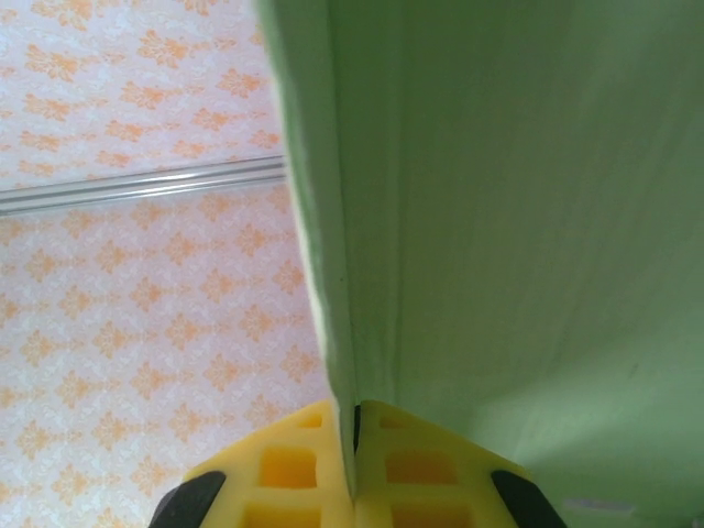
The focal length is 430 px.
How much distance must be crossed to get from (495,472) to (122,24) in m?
0.520

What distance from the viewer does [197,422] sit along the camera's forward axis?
0.671 m

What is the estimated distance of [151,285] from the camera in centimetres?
72.4

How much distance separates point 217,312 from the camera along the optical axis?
70.9 cm

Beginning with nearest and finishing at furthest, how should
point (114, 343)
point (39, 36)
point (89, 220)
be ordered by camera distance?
point (39, 36) → point (114, 343) → point (89, 220)

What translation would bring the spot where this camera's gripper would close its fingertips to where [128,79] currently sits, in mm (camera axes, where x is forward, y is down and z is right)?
(413, -250, -272)

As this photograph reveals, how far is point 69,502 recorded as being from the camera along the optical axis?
65.0 cm

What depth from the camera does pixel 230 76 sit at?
1.713 ft

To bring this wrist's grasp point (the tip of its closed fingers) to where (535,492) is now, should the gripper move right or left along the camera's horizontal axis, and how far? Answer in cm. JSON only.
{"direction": "right", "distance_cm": 2.4}

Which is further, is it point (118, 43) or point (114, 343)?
point (114, 343)

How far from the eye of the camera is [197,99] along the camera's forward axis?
558mm

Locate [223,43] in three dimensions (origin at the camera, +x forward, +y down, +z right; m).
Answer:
(0.467, -0.238, -0.145)

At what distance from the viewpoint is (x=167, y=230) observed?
744 millimetres

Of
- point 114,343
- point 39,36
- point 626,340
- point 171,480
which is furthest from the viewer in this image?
point 114,343

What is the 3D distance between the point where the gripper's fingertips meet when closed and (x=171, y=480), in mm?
696

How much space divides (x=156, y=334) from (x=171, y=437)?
0.163m

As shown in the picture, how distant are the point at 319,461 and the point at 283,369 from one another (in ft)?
2.108

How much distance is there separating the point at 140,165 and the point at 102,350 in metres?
0.311

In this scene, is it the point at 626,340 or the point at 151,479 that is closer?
the point at 626,340

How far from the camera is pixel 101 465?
661 mm

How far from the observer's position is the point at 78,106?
54.3cm

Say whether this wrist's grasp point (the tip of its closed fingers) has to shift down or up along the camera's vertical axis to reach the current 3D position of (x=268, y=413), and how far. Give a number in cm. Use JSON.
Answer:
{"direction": "down", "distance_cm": 20.4}

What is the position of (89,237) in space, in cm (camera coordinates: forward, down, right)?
(74.7, -4.1, -46.7)

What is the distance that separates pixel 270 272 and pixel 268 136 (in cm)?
21.9

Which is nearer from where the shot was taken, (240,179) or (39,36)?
(39,36)

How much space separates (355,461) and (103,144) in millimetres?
715

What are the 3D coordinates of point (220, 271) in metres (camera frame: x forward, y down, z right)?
(0.725, 0.018, -0.229)
